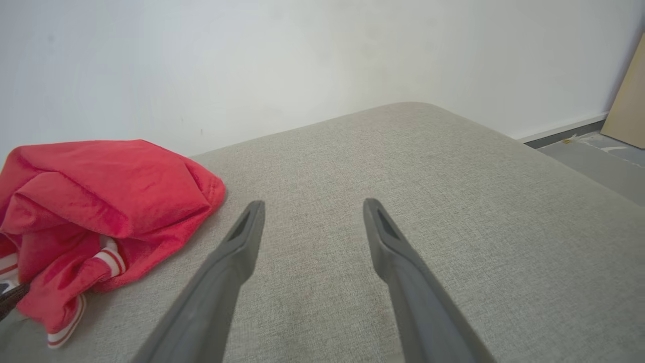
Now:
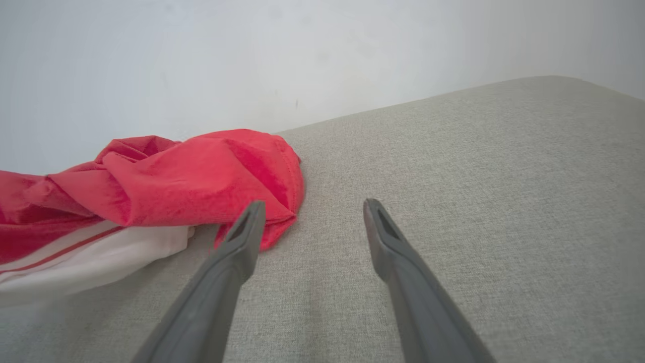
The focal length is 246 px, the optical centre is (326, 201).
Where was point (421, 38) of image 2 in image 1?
[309, 71]
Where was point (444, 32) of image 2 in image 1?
[327, 66]
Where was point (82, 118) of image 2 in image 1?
out of view
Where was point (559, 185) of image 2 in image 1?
[382, 192]
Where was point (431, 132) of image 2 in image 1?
[304, 155]
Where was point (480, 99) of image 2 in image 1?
[349, 124]
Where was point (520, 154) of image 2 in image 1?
[363, 169]
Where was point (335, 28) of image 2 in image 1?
[230, 62]
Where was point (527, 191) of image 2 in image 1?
[360, 199]
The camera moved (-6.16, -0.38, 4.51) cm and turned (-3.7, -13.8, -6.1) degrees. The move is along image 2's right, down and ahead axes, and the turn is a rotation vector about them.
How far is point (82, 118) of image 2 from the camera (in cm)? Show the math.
Match in image 1: out of view, so can't triangulate
Depth ≈ 60.0 cm
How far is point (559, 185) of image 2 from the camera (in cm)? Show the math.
Match in image 1: (382, 192)
Lens distortion: too large to triangulate
Depth ≈ 18.2 cm
